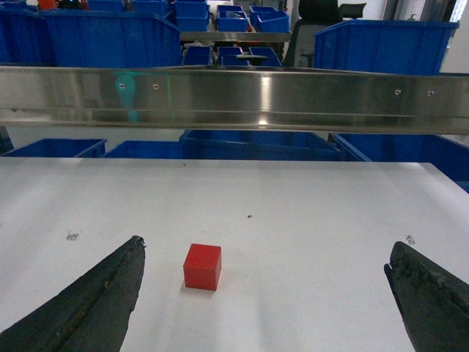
The left-right offset of the magnetic block with respect to the end effector is five centimetres to the left.
Measured from the camera, the magnetic block is thirty-one centimetres away.
